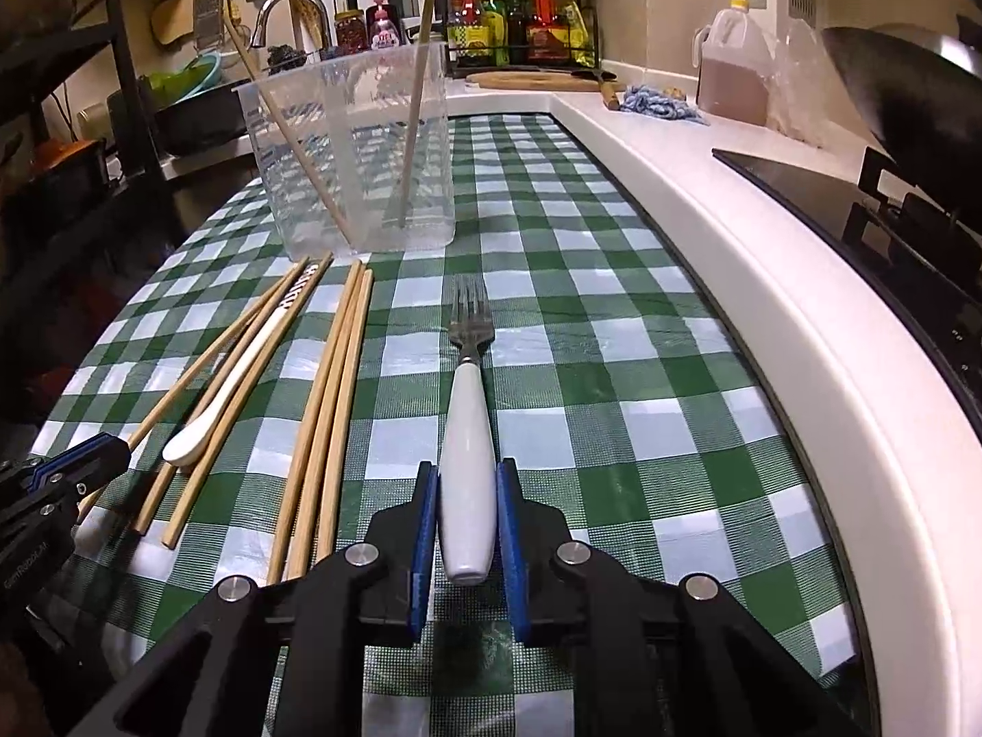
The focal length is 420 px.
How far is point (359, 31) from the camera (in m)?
0.916
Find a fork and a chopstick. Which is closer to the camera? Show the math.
Fork: pixel (467, 461), depth: about 12.8 cm
Chopstick: pixel (178, 519), depth: about 14.9 cm
Comparison: 12.8 < 14.9
Answer: fork
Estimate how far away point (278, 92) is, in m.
0.217
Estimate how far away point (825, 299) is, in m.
0.148
